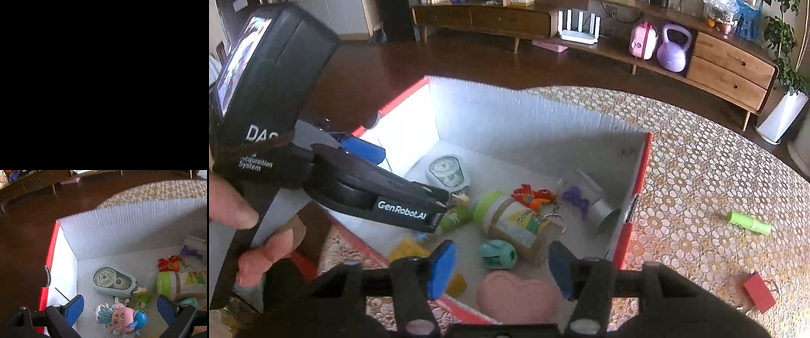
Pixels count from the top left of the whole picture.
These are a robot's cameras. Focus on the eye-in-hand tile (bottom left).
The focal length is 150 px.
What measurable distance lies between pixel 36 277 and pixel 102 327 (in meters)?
0.932

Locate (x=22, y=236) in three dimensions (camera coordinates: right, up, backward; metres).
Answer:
(-0.779, 0.173, -1.316)

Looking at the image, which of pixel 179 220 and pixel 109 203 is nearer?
pixel 179 220

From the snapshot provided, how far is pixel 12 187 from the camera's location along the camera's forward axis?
57.42 inches

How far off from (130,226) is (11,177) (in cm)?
193.6

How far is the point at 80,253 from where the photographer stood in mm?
291

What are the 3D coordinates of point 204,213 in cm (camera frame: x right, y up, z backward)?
(17.3, 7.4, -21.5)

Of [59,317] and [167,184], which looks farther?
[167,184]

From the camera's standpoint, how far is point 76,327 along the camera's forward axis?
0.734ft

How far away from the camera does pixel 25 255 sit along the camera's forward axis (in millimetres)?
1162

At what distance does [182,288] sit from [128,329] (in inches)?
3.61

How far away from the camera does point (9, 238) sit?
1360 millimetres

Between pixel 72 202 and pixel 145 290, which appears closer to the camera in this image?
pixel 145 290

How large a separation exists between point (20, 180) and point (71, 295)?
173.8cm

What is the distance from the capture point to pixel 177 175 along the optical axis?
1.409 m

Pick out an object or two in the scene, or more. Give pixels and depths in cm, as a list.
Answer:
- box (143, 227): 24.6 cm
- floor (10, 239): 134.8 cm
- jar (189, 285): 18.4 cm

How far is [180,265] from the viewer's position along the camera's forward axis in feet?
0.824

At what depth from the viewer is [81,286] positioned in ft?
0.888
